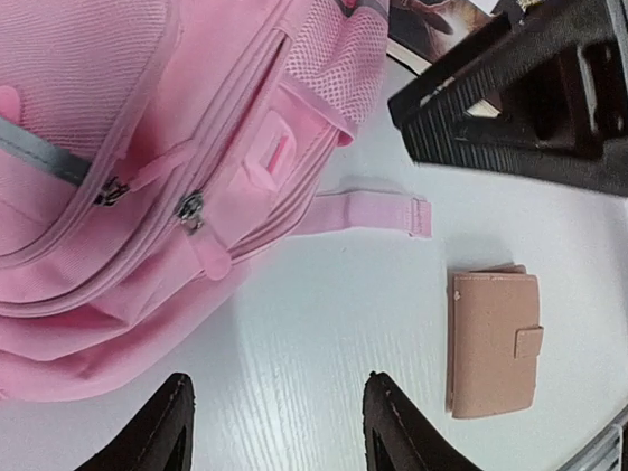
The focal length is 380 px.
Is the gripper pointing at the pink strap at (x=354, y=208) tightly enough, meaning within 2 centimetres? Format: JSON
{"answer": false}

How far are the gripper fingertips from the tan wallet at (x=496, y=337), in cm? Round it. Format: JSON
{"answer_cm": 21}

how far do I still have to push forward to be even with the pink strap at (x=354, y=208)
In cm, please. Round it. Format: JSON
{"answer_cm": 16}

